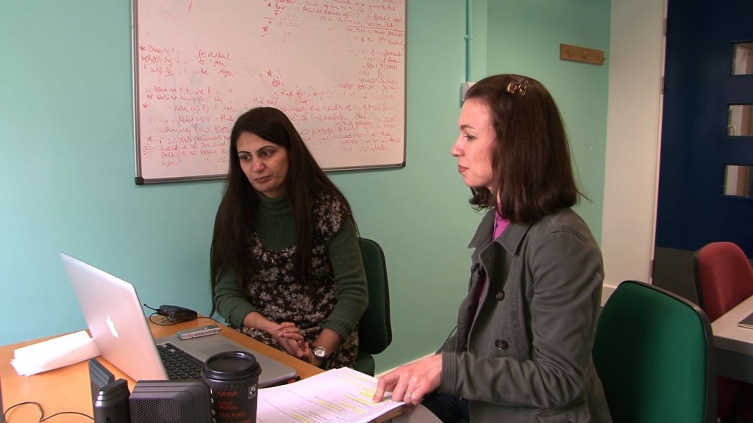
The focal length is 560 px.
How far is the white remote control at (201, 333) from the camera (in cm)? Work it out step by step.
Edge pixels: (177, 336), (220, 328)
True span across the view ≈ 12.2 cm
Span in pixels = sqrt((220 - 177)^2 + (336 - 328)^2) = 44 px
Depth = focal length * true span / span in pixels = 560 * 12.2 / 44 = 155.3 cm
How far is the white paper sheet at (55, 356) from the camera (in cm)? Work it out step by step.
Edge pixels: (12, 366), (94, 342)
True span across the view ≈ 20.8 cm
Span in pixels = sqrt((94 - 12)^2 + (366 - 342)^2) = 85 px
Depth = focal length * true span / span in pixels = 560 * 20.8 / 85 = 137.0 cm
